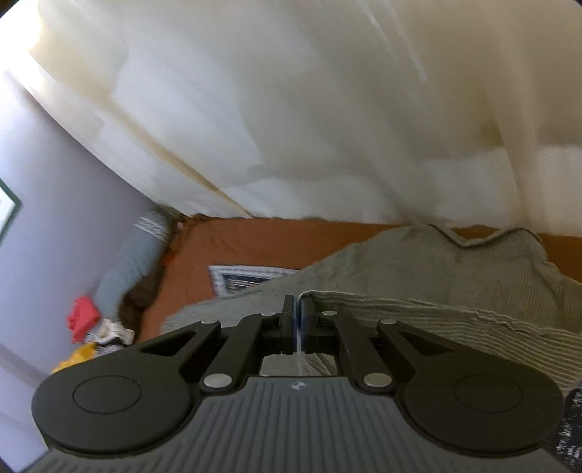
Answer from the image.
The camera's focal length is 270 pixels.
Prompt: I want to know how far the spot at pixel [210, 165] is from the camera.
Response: 52.3 cm

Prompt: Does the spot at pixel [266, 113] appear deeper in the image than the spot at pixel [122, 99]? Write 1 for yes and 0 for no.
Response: 0

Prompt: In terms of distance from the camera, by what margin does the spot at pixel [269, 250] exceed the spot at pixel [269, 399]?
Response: 50.6 cm

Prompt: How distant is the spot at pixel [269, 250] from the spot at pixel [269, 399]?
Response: 50.8 cm

